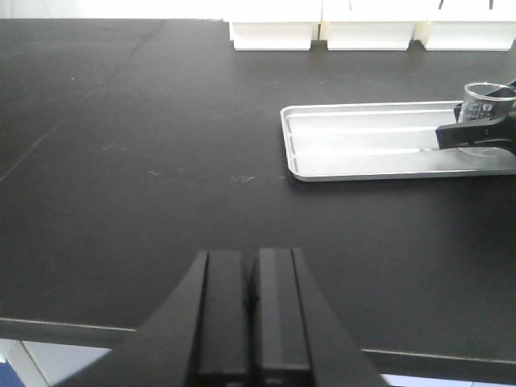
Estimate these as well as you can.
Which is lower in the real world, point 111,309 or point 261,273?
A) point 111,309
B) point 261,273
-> A
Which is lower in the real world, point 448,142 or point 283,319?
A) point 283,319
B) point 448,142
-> B
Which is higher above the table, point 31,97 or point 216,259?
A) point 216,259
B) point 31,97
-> A
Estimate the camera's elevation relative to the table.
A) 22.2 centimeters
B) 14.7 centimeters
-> A
